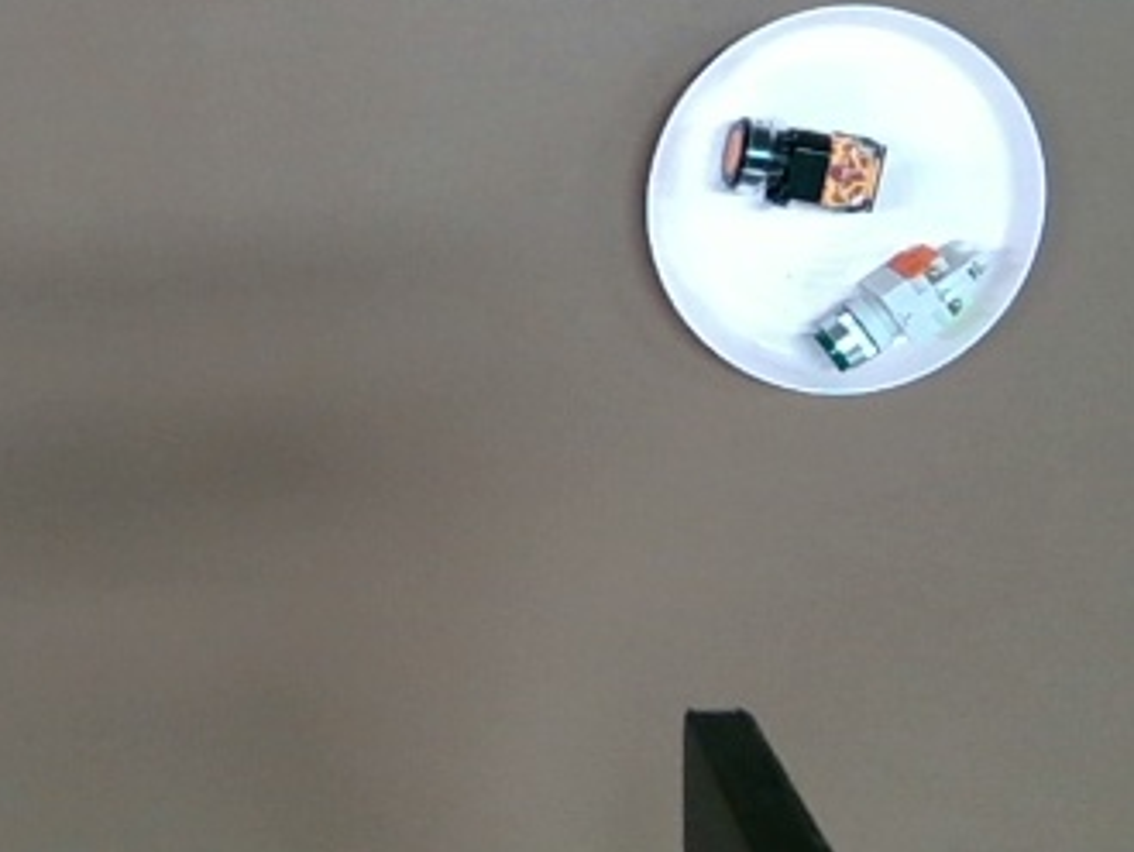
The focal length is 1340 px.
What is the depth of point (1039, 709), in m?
0.68
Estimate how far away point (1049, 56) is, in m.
0.62
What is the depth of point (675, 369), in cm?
66.0
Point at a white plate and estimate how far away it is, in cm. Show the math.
Pixel: (757, 269)
Opposite edges: (647, 200), (1042, 200)
Apparent span = 1042 - 647 = 395 px
Physical span ~ 18.4 cm
Distance = focal length * physical span / apparent span = 1340 * 18.4 / 395 = 62.4 cm
